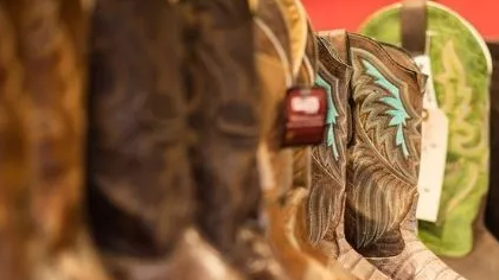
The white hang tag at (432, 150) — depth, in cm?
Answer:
I'd estimate 201.5 centimetres.
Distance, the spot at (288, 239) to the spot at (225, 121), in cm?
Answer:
~13.1 centimetres
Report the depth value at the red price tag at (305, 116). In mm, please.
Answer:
About 1583 millimetres.
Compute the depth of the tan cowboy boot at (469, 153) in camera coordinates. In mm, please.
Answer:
Around 2065 millimetres.
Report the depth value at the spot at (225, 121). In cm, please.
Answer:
150.8 centimetres or so.
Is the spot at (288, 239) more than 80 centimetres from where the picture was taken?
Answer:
yes
